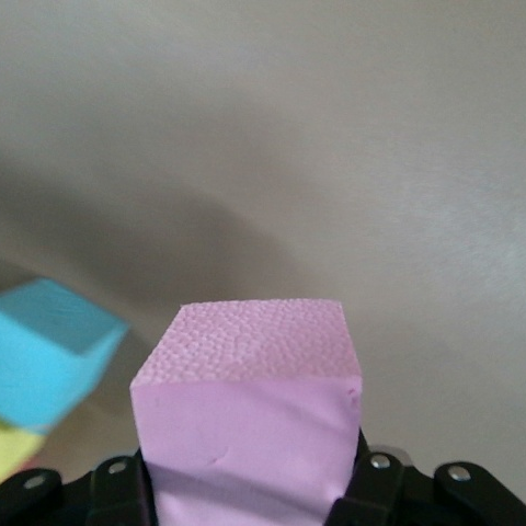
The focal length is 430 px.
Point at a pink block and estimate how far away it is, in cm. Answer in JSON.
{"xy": [246, 395], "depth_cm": 10.8}
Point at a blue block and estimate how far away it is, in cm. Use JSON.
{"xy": [36, 345], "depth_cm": 22.2}
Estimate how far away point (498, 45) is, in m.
0.233
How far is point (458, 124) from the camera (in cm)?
24.3
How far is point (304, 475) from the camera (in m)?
0.113
